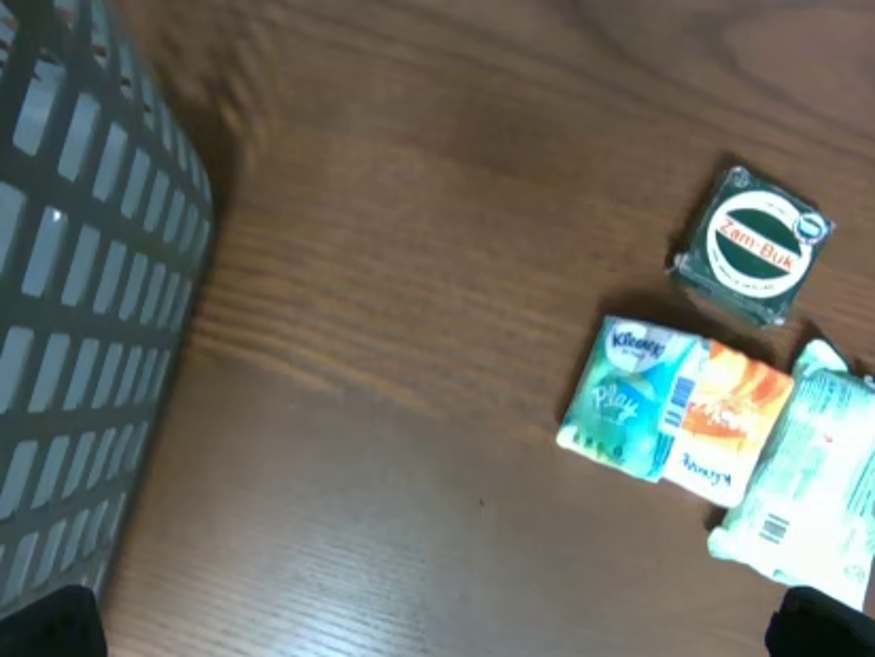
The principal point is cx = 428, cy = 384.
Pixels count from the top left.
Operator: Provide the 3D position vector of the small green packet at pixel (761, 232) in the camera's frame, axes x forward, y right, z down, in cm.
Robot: (35.8, 17.3, -7.8)
